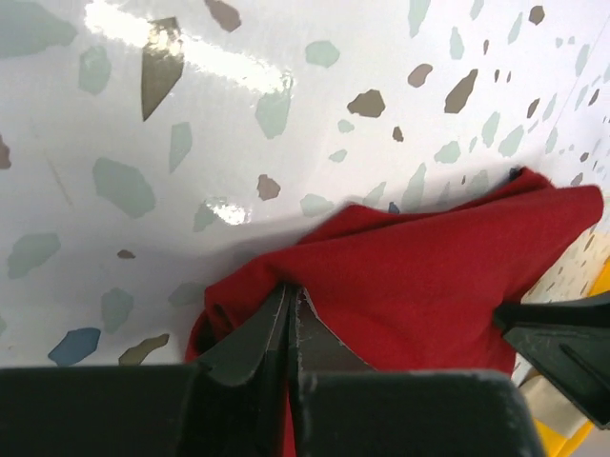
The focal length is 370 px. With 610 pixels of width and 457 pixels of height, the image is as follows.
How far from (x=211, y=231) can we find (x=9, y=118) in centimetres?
6.2

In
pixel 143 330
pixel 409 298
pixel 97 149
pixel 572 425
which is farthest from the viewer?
pixel 572 425

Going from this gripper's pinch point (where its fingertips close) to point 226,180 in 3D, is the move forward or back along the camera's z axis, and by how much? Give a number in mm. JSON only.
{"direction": "back", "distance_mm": 24}

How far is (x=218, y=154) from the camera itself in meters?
0.119

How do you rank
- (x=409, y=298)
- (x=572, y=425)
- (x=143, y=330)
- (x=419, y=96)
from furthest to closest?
(x=572, y=425), (x=409, y=298), (x=419, y=96), (x=143, y=330)

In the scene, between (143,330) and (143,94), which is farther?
(143,330)

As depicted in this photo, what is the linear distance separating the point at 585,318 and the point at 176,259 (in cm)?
28.2

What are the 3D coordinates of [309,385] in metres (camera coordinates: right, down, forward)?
(0.000, 0.013, 0.033)

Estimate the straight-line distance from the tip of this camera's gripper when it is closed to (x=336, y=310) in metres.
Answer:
0.027

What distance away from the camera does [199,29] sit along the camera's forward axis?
0.332ft

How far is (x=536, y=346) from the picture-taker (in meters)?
0.254

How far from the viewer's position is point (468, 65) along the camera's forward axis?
0.169 m

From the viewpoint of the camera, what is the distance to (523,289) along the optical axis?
274 millimetres

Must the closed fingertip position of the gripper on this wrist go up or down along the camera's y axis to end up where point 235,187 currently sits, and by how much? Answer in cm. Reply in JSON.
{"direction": "up", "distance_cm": 4.0}

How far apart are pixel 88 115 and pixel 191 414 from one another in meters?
0.090

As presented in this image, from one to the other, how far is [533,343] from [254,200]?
0.229m

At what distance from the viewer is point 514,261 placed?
0.211 m

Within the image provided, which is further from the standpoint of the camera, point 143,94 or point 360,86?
point 360,86

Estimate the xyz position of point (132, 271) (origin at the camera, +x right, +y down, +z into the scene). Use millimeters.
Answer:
(-58, 13, 119)

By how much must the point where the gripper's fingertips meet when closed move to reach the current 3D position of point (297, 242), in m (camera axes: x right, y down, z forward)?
(0.003, -0.020, 0.007)

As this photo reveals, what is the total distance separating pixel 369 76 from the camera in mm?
140

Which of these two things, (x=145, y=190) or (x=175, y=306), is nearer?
(x=145, y=190)

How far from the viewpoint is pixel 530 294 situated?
35.4 cm

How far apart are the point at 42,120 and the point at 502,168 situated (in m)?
0.227

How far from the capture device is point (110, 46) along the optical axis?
9.1 cm

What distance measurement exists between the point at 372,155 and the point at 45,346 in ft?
0.443

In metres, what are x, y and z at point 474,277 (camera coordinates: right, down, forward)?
(0.087, 0.025, 0.198)
